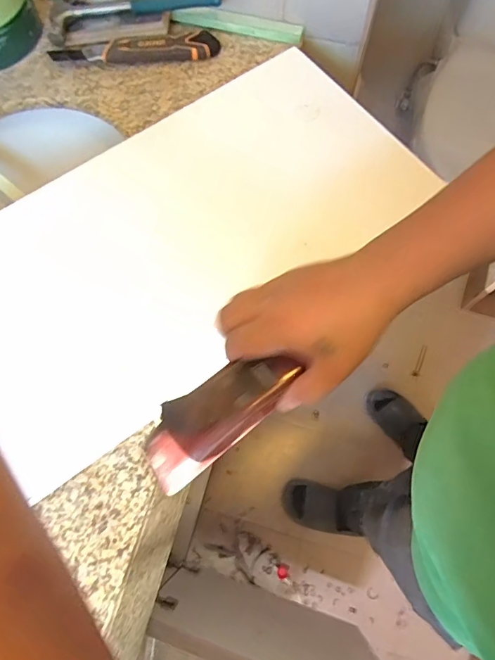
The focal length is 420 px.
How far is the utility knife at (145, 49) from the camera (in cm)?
61.5
